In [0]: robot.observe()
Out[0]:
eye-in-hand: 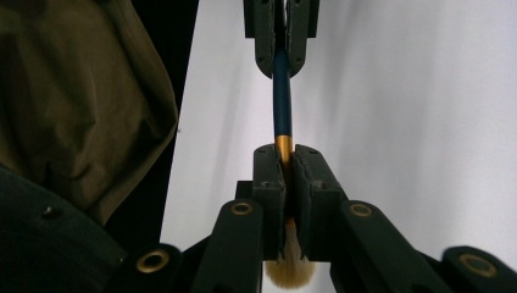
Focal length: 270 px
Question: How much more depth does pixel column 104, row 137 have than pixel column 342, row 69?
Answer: 7.1 cm.

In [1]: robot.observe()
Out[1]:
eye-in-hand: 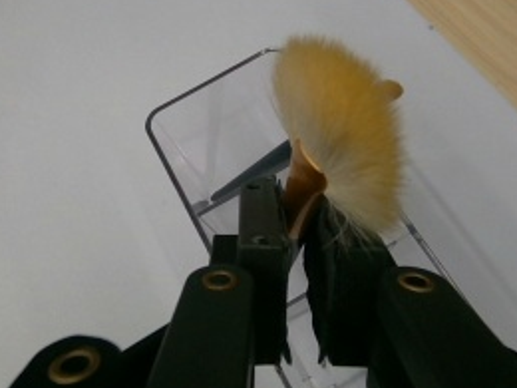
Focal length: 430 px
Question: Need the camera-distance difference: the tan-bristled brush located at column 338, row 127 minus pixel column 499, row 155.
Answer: -16.9 cm.

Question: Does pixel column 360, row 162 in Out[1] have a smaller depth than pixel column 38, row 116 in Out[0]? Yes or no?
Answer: Yes.

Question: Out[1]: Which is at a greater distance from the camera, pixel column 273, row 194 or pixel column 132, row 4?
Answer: Pixel column 132, row 4.

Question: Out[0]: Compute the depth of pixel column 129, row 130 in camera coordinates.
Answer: 29.2 cm.

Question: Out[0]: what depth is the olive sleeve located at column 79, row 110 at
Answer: 27.9 cm.

